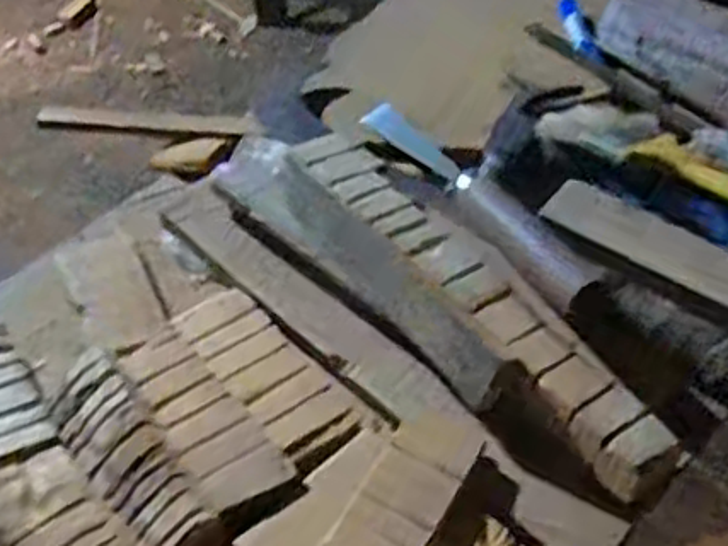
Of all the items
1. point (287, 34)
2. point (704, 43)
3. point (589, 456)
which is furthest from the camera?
point (287, 34)

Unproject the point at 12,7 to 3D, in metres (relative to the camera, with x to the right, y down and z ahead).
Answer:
(-0.836, -0.631, 2.273)

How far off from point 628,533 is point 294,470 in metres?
0.178

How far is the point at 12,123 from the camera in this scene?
6.172ft

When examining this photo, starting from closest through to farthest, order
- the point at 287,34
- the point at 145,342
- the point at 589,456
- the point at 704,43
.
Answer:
the point at 589,456 < the point at 145,342 < the point at 704,43 < the point at 287,34

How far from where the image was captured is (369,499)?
0.483m

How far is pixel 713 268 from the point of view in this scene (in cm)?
57.3

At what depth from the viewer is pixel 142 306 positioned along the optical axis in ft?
2.017

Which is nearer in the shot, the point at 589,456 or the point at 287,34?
the point at 589,456

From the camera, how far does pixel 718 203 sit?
62.0 cm

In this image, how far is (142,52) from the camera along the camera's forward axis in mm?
2209

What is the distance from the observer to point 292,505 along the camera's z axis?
0.497 m

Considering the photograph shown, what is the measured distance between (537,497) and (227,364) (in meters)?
0.196

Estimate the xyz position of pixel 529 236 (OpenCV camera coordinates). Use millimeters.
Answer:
(103, -23, 592)

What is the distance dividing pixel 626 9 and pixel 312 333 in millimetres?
411

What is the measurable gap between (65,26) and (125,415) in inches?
77.04

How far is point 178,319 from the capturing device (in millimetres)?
601

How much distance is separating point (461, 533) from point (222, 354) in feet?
0.601

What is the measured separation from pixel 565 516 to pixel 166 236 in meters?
0.330

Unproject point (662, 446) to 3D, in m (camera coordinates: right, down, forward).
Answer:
(0.151, 0.087, 0.481)

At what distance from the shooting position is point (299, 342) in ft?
1.918

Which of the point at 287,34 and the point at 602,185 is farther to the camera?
the point at 287,34

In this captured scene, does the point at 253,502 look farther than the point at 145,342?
No
